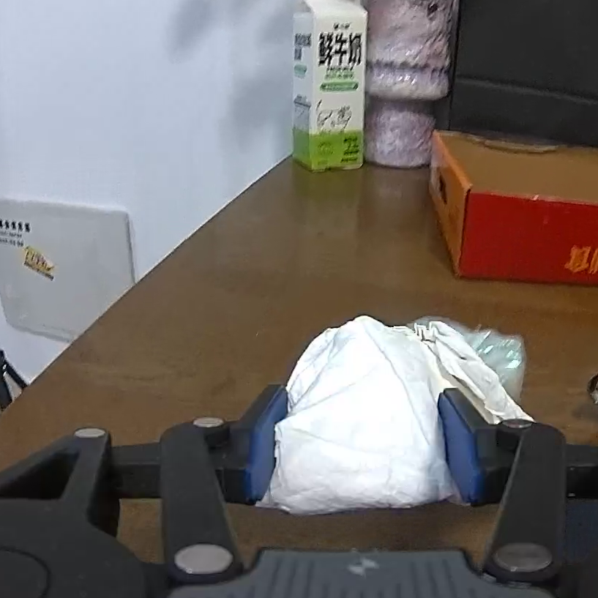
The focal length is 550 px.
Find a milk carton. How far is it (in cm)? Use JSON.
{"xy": [329, 20], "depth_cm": 61.2}
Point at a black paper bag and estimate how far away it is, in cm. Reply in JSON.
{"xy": [556, 23], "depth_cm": 61.3}
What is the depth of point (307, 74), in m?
0.641
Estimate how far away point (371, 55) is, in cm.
66.0
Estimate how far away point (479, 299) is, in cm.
39.6
